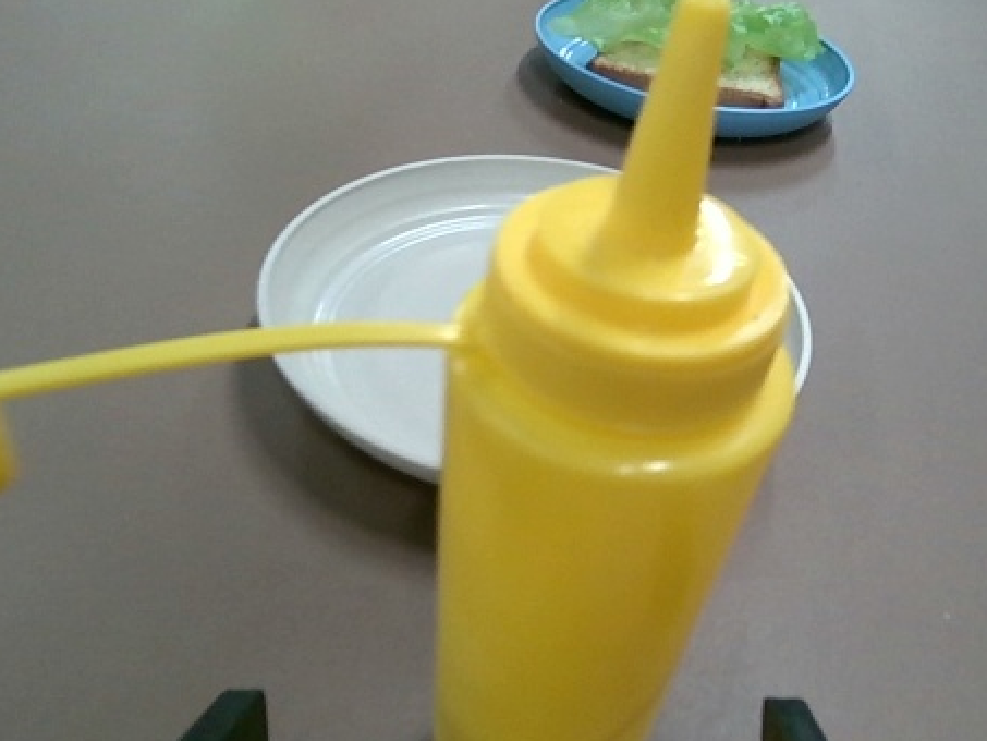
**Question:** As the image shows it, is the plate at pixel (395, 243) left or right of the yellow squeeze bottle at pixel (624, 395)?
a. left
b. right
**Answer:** a

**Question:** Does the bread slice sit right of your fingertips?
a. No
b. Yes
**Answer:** b

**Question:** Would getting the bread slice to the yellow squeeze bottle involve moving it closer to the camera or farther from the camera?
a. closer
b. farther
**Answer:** a

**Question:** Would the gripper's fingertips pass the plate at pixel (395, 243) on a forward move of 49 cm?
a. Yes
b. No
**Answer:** a

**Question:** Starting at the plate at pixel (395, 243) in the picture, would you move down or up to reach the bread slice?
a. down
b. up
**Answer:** b

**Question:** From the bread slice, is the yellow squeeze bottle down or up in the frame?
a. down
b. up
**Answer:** a

